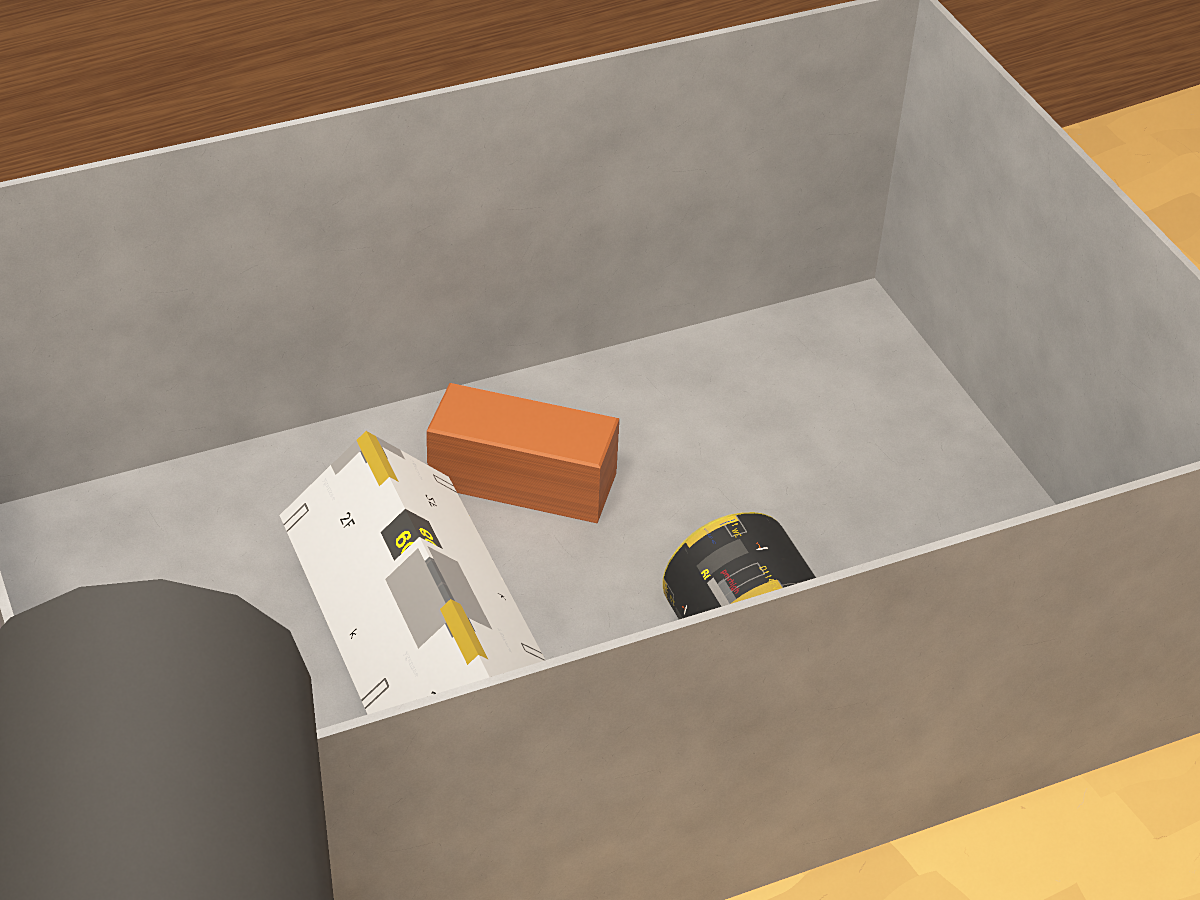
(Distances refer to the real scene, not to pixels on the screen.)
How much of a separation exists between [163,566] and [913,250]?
19.75 inches

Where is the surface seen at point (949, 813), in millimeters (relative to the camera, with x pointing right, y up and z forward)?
(178, -185, 1083)

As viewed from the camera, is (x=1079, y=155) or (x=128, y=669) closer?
(x=128, y=669)

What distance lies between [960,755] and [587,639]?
0.730ft

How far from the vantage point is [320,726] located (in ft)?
3.654

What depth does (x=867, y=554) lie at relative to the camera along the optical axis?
1.216 metres

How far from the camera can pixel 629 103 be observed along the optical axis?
3.975ft

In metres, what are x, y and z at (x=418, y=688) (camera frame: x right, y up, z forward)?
(-0.089, -0.117, 1.041)

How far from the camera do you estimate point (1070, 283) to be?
3.851ft

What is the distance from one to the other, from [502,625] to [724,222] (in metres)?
0.345

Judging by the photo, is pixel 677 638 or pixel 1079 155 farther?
pixel 1079 155

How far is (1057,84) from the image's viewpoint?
263.7cm

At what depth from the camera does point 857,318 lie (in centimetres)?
136.5

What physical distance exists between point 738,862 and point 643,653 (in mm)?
191

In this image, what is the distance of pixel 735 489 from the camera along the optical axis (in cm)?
125.0

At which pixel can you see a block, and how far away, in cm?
(524, 451), 120.1 cm

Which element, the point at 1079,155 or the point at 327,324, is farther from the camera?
the point at 327,324

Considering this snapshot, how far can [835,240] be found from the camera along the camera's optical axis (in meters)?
1.356
